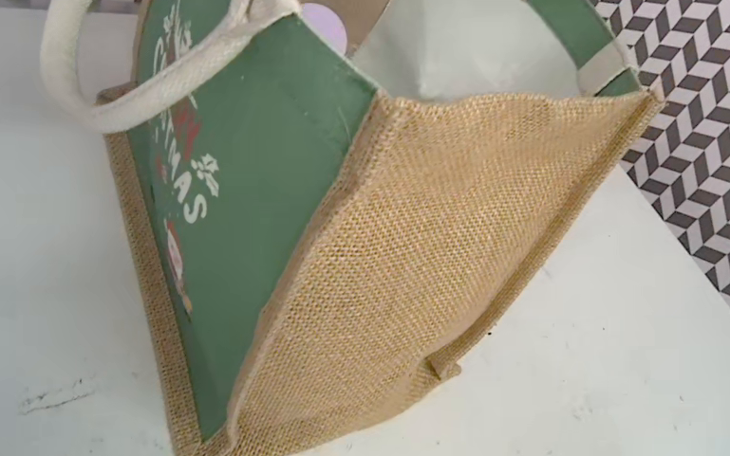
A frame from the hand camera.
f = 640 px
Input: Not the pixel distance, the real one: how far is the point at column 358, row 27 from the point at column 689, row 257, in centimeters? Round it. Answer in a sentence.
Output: Measured point to point, the point at column 358, row 27 and the point at column 689, row 257 are 45 centimeters apart.
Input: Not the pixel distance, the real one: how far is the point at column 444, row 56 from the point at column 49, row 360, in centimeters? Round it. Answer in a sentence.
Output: Measured point to point, the point at column 444, row 56 and the point at column 49, row 360 are 28 centimeters apart.
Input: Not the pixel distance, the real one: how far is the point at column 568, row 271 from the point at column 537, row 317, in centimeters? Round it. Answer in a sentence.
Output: Measured point to point, the point at column 568, row 271 and the point at column 537, row 317 are 7 centimeters apart.
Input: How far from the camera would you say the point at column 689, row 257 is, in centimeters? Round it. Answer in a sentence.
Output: Looking through the camera, the point at column 689, row 257 is about 67 centimeters away.
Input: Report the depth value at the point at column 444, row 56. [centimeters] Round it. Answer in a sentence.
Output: The point at column 444, row 56 is at a depth of 42 centimeters.
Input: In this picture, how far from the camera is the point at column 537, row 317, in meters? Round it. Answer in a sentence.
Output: Along the camera's viewing axis, the point at column 537, row 317 is 0.51 meters out.
